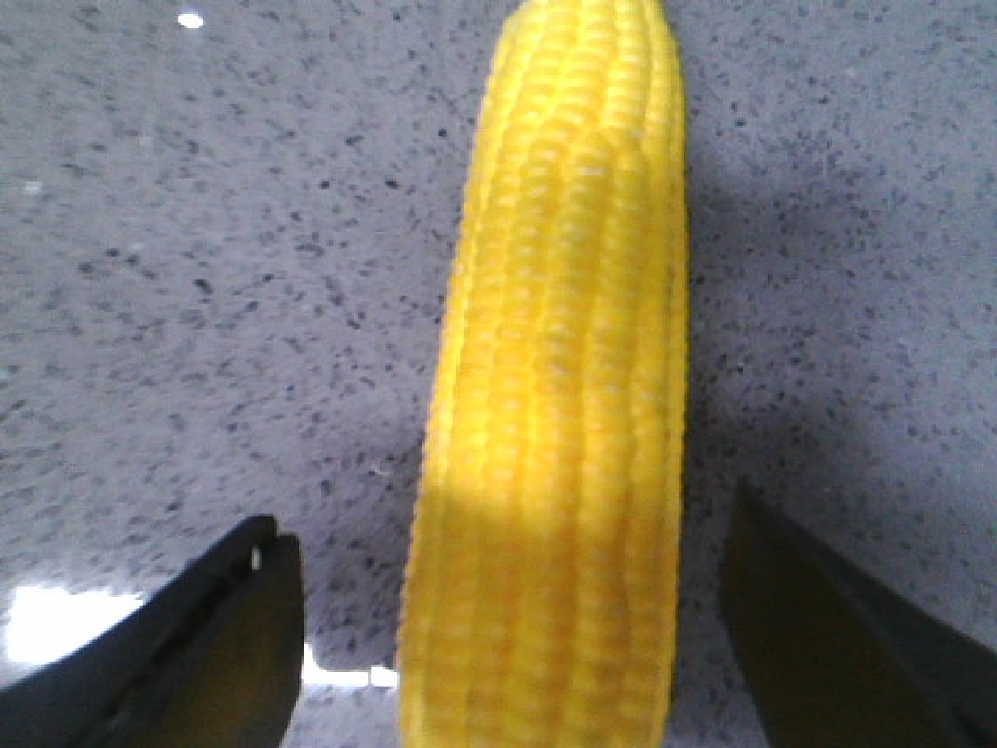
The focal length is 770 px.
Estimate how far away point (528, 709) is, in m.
0.126
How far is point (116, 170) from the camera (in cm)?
18.7
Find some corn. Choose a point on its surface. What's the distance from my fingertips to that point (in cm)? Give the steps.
Where the fingertips would meet: pixel (513, 566), depth ~ 11.7 cm
Corn: pixel (538, 630), depth ~ 12.8 cm
Forward = object depth - fingertip depth = 12.8 - 11.7 = 1.1 cm
Right of the fingertips ~ 0.4 cm
Down from the fingertips ~ 1.4 cm
Distance = sqrt(forward**2 + right**2 + down**2) = sqrt(1.1**2 + 0.4**2 + 1.4**2) = 1.8 cm
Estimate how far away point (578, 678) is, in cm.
12.7
